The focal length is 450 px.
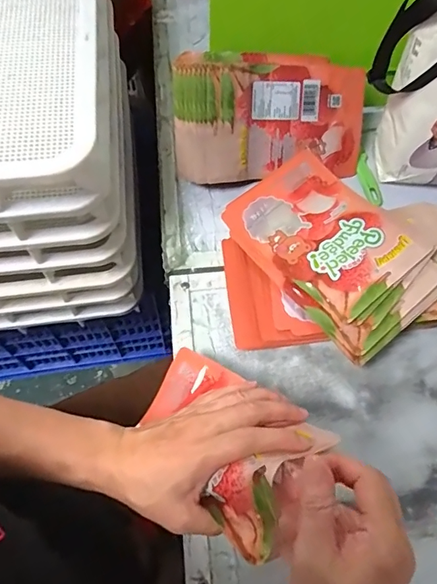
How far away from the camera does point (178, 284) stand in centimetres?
60.3

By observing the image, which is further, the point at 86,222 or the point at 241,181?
the point at 241,181

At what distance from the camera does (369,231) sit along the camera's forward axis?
55.7 cm

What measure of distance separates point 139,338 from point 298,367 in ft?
1.998

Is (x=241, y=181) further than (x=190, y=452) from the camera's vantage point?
Yes

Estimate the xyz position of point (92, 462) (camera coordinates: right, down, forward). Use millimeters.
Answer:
(-100, 134, 368)

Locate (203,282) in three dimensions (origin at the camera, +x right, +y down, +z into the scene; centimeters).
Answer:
(-1.9, -1.4, 60.6)

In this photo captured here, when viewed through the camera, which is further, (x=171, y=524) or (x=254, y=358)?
(x=254, y=358)

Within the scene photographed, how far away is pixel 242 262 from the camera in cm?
59.7

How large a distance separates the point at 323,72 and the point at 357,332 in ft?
1.206

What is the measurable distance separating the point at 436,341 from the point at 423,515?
0.204m

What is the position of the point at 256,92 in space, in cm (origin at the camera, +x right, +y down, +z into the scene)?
(5.2, -27.6, 60.6)

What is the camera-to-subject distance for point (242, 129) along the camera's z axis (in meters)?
0.618

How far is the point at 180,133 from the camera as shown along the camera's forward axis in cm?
63.2

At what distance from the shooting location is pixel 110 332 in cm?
103.6

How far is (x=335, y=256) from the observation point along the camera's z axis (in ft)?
1.804

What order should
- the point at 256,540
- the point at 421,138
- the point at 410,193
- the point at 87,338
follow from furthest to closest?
the point at 87,338
the point at 410,193
the point at 421,138
the point at 256,540

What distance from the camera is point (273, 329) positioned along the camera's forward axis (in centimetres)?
55.0

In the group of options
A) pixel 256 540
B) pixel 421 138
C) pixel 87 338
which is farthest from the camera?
pixel 87 338

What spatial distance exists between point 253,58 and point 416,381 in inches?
18.69

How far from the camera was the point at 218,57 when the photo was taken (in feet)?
1.984

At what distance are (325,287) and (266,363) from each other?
119mm

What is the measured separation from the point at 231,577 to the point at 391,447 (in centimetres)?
22.0
